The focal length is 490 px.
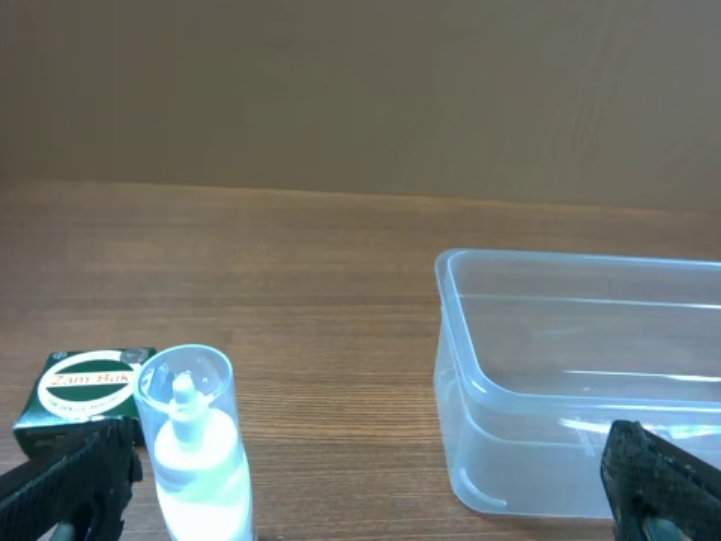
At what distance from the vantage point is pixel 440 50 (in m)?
0.529

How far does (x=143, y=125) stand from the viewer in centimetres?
56.7

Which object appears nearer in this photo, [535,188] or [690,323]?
[690,323]

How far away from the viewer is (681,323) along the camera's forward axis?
346 millimetres

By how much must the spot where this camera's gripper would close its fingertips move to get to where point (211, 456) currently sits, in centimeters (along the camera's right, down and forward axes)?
(-4.9, 2.5, 6.0)

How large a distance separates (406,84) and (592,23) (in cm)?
20.9

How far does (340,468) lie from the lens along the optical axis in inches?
11.17

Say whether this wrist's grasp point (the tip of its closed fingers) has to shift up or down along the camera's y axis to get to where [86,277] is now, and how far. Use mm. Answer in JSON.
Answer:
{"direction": "up", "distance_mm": 28}

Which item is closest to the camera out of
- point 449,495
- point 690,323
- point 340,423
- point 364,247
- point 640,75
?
point 449,495

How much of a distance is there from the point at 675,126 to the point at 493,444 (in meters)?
0.538

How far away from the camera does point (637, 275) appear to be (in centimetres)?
32.1

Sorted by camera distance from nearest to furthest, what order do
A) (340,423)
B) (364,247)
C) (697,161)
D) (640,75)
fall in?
(340,423), (364,247), (640,75), (697,161)

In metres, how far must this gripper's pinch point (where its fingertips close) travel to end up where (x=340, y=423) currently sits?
0.226

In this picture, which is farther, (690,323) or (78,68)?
(78,68)

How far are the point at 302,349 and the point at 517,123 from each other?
1.273 ft

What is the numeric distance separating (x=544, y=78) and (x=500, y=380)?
1.219ft

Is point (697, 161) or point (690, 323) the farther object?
point (697, 161)

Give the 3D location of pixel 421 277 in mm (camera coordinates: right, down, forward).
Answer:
(58, 6, 464)

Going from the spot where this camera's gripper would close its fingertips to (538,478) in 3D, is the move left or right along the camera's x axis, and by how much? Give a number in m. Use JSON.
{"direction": "right", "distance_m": 0.088}

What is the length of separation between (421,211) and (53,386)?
0.416 m

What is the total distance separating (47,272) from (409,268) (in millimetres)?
327

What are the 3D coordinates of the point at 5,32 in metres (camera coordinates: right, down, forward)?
(-0.368, -0.247, 0.510)

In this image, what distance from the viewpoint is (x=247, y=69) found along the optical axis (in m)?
0.536

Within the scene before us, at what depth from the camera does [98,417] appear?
274mm

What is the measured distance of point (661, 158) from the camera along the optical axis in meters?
0.604

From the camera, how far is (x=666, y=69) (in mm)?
544

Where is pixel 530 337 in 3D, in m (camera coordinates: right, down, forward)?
(0.123, 0.048, 0.348)
